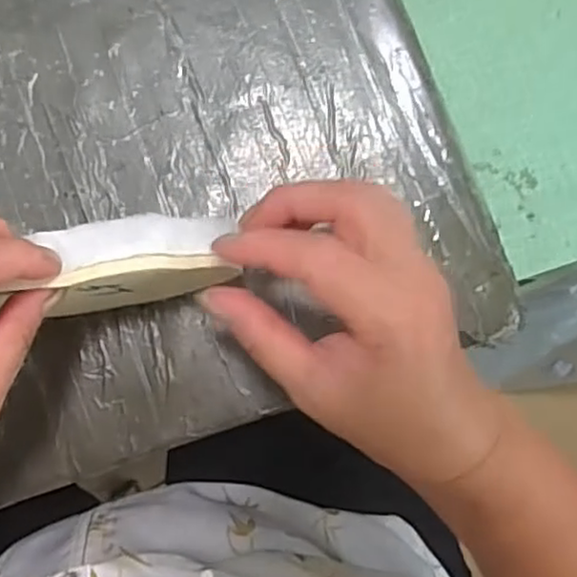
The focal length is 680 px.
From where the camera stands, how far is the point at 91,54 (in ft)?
1.18

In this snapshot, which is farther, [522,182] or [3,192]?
[522,182]

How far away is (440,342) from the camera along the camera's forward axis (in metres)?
0.27

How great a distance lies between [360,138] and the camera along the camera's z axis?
36.6cm

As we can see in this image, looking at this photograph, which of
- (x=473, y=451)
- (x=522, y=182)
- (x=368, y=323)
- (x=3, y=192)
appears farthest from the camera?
(x=522, y=182)

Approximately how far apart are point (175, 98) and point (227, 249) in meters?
0.14

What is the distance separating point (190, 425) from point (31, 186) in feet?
0.50

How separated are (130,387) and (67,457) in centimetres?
4.9

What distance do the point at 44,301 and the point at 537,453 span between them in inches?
8.27

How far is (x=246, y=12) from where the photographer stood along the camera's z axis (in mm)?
364

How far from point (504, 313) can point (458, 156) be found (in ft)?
0.27

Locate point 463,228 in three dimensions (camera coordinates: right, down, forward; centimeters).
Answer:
(8.9, -3.2, 36.5)

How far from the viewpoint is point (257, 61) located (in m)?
0.36

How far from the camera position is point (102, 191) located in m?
0.36

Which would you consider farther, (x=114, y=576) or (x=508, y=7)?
(x=508, y=7)

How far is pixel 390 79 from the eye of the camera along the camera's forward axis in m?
0.36

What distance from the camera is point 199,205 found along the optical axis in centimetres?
36.2

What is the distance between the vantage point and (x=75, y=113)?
360 millimetres

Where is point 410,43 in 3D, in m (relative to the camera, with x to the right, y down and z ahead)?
(0.065, -0.132, 0.365)

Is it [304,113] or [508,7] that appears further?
[508,7]

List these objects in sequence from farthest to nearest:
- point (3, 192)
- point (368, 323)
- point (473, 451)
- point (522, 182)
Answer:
point (522, 182), point (3, 192), point (473, 451), point (368, 323)

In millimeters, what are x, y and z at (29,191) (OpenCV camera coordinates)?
(-141, -53, 356)

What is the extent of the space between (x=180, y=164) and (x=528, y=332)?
1.092 feet
